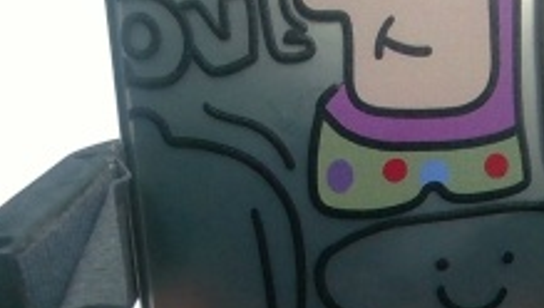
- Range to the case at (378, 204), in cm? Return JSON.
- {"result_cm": 8}
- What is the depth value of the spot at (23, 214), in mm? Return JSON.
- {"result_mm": 72}
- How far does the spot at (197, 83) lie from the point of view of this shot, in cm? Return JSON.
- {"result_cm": 8}
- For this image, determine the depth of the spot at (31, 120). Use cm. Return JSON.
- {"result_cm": 25}
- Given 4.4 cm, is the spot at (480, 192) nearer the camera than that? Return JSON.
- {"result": false}
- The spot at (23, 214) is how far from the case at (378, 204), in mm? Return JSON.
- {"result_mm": 47}
